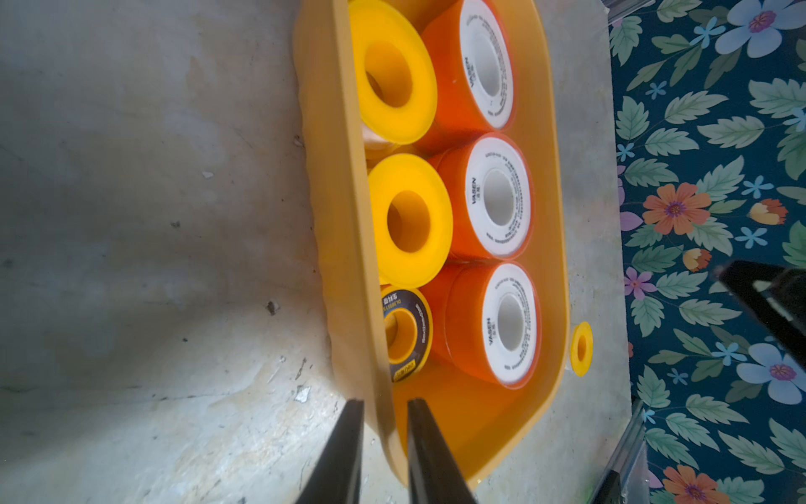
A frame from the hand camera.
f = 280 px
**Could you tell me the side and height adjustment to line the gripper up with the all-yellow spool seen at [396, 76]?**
Right 0.1 inches, up 3.8 inches.

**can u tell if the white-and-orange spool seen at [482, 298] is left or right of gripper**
Right.

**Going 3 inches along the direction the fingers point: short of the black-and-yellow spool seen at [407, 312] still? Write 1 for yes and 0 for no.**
0

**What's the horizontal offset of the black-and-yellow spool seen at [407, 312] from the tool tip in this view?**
Right 0.3 inches.

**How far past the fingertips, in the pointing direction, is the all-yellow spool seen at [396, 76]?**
3.5 inches.

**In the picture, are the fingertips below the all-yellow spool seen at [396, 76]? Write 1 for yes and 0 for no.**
1.

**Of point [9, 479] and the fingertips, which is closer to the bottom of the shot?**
Point [9, 479].

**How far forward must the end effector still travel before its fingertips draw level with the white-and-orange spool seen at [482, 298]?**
2.3 inches.

